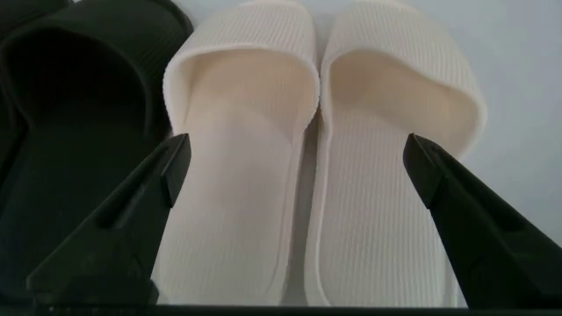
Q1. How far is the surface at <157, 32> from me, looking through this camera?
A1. 20.3 centimeters

